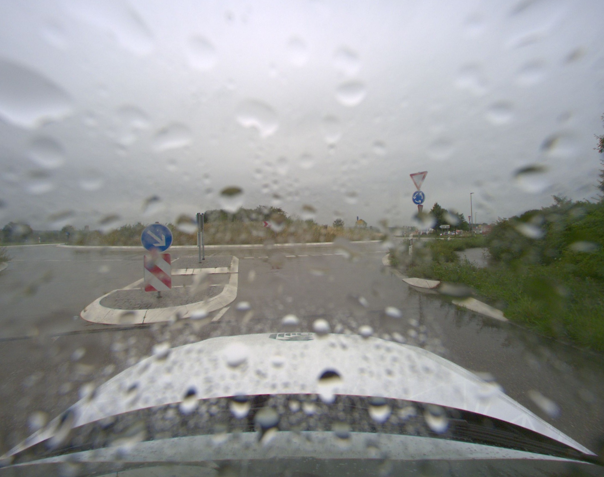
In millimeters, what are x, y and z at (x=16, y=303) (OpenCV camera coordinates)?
(-6525, 1465, 5728)

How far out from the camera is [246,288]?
6941 millimetres

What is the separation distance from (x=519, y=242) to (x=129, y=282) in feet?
45.2

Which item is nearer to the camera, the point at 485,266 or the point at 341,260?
the point at 485,266

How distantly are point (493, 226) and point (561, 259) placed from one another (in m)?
5.08

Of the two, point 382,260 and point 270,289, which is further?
point 382,260

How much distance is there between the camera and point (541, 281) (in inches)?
195

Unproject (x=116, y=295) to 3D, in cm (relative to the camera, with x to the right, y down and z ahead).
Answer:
(-363, 109, 500)

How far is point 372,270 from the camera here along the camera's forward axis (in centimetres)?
971

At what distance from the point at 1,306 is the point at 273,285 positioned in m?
6.17

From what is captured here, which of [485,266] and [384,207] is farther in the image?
[384,207]

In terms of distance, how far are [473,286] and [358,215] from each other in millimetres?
61197

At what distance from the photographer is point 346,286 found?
711 cm

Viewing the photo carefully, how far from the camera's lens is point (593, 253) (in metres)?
7.36

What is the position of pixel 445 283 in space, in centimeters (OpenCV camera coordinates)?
(345, 108, 671)

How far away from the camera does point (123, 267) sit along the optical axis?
5.02m

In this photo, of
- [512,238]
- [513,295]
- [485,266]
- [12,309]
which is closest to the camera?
[513,295]

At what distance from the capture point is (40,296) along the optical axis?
6.29 m

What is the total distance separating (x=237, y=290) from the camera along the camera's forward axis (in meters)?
6.63

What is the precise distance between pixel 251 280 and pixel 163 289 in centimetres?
295

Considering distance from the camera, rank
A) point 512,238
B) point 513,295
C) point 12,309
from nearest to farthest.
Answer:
1. point 513,295
2. point 12,309
3. point 512,238

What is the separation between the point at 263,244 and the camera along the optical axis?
21.2m

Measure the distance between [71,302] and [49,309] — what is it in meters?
0.52
